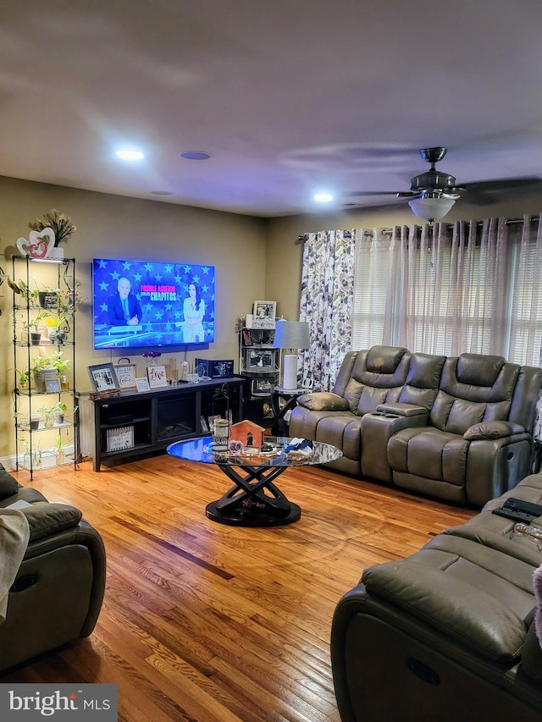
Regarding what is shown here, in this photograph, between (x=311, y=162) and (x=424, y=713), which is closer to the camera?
(x=424, y=713)

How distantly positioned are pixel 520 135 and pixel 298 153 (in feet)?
4.42

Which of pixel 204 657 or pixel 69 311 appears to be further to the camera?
pixel 69 311

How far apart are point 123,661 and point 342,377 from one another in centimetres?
368

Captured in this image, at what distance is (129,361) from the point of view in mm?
5504

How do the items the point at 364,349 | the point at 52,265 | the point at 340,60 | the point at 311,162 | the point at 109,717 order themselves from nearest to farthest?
the point at 109,717 → the point at 340,60 → the point at 311,162 → the point at 52,265 → the point at 364,349

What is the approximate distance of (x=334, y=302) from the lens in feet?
19.9

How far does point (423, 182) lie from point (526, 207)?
54.3 inches

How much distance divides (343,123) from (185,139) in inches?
38.6

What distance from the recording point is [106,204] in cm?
522

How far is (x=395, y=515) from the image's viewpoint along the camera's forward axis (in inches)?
154

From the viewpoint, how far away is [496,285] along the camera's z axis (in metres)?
4.77

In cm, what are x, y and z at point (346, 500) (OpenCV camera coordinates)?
(57, 106, 420)

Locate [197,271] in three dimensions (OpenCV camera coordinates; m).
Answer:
(-0.78, -0.96, 5.94)

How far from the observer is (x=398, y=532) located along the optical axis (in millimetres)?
3602

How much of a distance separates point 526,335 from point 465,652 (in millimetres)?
3718

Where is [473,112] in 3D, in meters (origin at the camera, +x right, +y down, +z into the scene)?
(1.03, -1.26, 2.81)

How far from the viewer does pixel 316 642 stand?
7.88ft

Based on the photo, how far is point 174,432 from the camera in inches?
216

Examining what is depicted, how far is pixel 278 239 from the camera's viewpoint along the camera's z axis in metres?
6.70

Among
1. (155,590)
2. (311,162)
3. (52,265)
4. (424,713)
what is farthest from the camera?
(52,265)

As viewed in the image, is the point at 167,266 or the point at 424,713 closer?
the point at 424,713

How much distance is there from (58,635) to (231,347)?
14.9 ft
